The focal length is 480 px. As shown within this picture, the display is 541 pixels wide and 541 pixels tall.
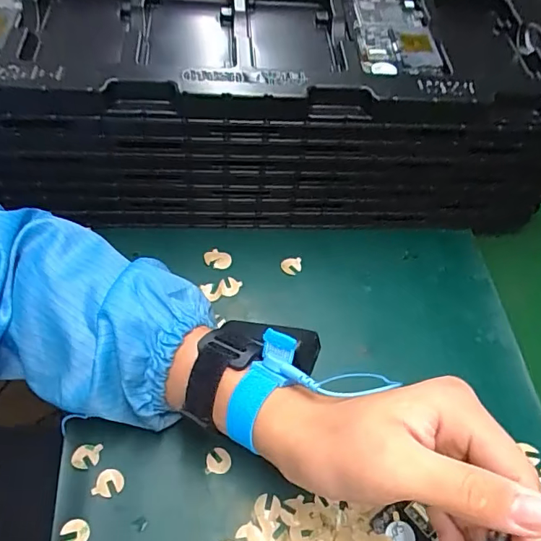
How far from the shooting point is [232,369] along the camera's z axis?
0.276 m

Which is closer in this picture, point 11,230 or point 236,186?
point 11,230

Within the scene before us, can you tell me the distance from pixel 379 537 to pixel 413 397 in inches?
5.10

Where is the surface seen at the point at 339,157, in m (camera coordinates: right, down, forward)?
(0.054, -0.086, 0.382)

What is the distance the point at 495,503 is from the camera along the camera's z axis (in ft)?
0.614

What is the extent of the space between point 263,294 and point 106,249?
0.435ft

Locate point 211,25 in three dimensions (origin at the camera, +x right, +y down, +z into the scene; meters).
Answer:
(-0.046, -0.191, 0.402)

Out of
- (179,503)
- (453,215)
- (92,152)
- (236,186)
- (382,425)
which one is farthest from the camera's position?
(453,215)

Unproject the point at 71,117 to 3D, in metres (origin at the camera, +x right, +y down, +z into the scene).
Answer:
(-0.131, -0.100, 0.333)

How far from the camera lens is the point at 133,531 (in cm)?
29.2

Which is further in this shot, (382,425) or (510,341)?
(510,341)

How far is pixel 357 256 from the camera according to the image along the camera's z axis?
434mm

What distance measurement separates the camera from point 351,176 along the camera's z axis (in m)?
0.401

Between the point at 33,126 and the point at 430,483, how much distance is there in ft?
1.063

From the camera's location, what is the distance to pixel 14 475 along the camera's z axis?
0.450 m

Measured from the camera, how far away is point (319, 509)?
30.6cm

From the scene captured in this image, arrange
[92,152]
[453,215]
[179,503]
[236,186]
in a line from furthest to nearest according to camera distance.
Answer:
[453,215]
[236,186]
[92,152]
[179,503]

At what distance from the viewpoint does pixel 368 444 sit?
0.214 meters

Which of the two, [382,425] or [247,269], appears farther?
[247,269]

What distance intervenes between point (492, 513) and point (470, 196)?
0.976ft

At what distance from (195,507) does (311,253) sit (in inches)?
9.02

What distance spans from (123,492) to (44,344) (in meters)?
0.110

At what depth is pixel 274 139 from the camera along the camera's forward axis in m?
0.362
